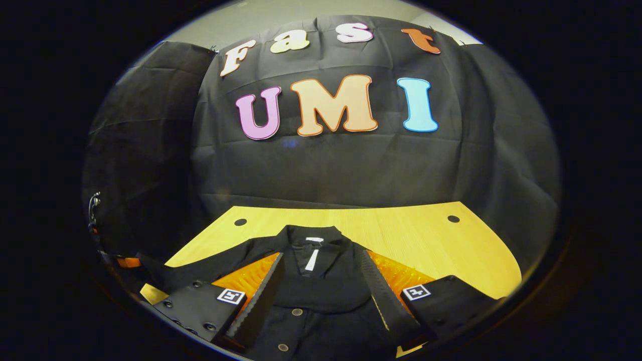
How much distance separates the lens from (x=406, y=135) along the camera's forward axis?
0.576m

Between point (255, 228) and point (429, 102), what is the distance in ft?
3.073

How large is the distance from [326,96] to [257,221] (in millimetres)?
667

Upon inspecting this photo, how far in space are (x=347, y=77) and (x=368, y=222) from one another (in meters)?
0.690

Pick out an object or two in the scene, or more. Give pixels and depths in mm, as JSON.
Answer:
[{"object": "garment", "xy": [321, 306], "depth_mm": 242}, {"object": "held sleeve", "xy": [210, 260], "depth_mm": 381}, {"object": "collar", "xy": [311, 240], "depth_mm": 483}]

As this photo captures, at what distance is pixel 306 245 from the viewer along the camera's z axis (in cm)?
46.7

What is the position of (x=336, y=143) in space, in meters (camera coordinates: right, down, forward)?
(0.082, -0.262, 0.678)

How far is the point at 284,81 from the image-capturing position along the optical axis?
1.947 feet

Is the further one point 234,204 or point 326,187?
point 234,204

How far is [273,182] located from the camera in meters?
0.825

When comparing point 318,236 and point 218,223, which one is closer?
point 318,236

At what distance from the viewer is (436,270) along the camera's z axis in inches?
11.57

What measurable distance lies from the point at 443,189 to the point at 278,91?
0.925 meters

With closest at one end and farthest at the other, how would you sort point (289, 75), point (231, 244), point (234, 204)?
1. point (231, 244)
2. point (289, 75)
3. point (234, 204)

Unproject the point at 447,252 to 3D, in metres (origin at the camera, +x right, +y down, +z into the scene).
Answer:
(0.371, 0.183, 0.334)

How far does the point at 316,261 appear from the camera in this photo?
39.2 centimetres

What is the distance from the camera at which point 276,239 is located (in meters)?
0.482

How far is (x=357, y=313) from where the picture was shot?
230 mm
